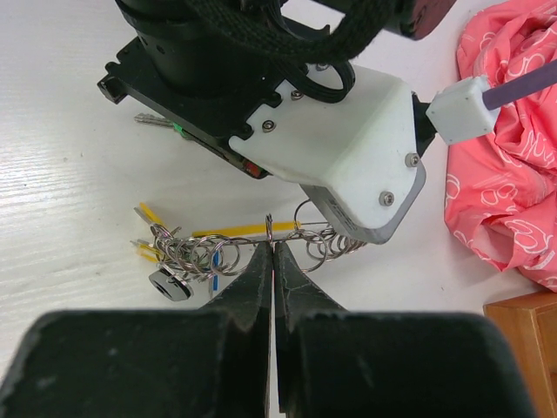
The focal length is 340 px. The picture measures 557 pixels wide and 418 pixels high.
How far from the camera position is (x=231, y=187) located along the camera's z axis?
269 millimetres

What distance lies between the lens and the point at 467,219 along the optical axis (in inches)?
13.09

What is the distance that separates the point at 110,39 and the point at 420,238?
321mm

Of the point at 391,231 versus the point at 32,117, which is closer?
the point at 391,231

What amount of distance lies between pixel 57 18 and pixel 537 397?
50.5 cm

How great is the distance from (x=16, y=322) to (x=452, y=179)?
390mm

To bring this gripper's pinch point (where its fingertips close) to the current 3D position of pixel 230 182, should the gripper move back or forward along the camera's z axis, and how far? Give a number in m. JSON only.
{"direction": "forward", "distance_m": 0.119}

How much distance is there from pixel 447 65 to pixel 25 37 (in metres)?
0.418

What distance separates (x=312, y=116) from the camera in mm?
129

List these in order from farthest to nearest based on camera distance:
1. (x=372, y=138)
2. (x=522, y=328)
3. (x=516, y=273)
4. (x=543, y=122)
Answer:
(x=516, y=273), (x=543, y=122), (x=522, y=328), (x=372, y=138)

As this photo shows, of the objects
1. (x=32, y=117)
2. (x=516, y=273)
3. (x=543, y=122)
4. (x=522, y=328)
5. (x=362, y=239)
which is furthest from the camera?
(x=516, y=273)

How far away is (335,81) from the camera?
132 millimetres

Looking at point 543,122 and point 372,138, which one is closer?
point 372,138

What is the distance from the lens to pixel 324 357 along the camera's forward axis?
0.101 feet

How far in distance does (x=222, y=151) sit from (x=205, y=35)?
4.5cm

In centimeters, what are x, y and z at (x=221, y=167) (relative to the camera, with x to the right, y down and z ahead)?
(-4.5, -3.3, 26.8)

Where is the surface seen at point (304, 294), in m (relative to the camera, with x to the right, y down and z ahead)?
(0.007, 0.022, 0.087)

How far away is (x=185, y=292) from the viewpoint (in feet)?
0.681

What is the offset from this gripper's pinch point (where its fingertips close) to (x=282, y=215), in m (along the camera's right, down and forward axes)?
(0.005, -0.012, 0.133)

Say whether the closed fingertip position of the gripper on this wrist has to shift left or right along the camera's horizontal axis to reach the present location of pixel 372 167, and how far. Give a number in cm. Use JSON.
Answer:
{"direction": "right", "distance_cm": 3.4}

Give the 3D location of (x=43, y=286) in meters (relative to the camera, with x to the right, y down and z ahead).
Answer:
(-0.145, 0.048, 0.208)

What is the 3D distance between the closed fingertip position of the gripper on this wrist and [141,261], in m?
0.126

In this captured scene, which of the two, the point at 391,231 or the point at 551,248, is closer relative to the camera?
the point at 391,231

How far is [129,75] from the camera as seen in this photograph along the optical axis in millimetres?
156

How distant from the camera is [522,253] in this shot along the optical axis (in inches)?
11.76

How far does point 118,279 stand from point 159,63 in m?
0.151

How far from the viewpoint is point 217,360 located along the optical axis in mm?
31
